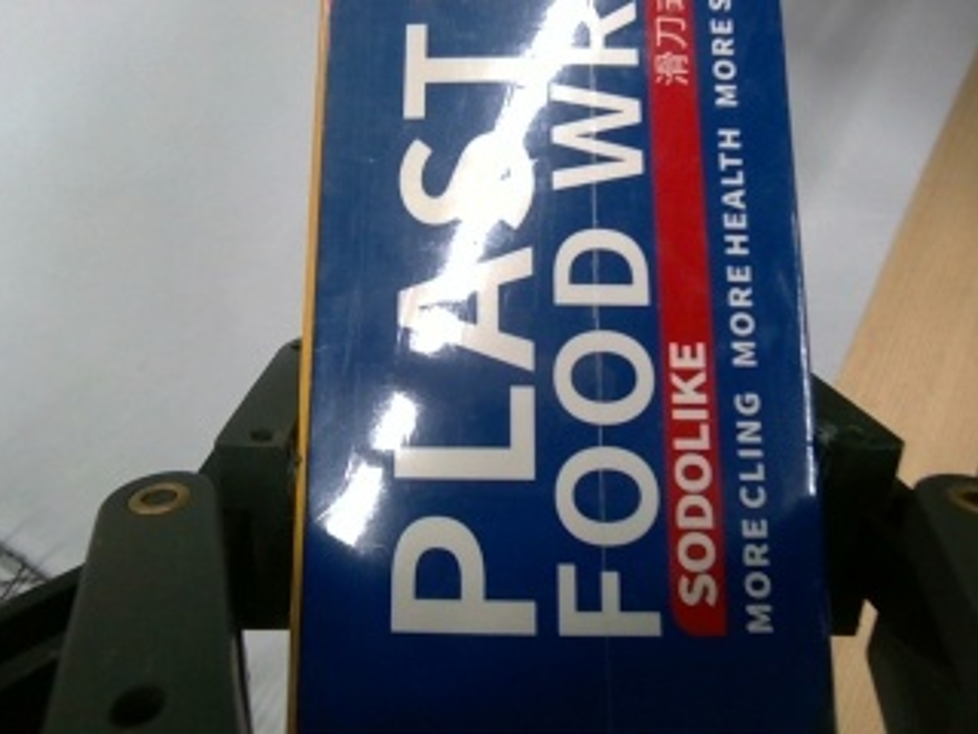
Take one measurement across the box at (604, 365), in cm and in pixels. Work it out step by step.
True size ≈ 5.8 cm
Edges: (305, 367), (806, 364)
Size in pixels = √((806 − 305)² + (367 − 364)²) = 501 px
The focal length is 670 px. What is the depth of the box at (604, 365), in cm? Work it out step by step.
Distance = focal length × true size / size in pixels = 670 × 5.8 / 501 = 7.8 cm
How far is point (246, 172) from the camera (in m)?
0.248
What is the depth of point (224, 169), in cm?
24.8
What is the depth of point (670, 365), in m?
0.076
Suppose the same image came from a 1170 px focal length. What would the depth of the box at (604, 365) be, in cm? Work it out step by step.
Distance = focal length × true size / size in pixels = 1170 × 5.8 / 501 = 13.5 cm
